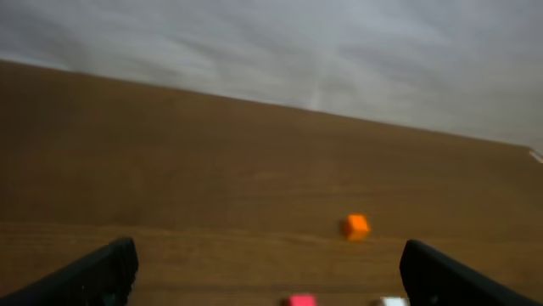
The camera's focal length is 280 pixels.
How wide is the orange cube near (357, 226) where the fingers would close on it? 34 mm.
Quick one: depth of the orange cube near (357, 226)? 400 mm.
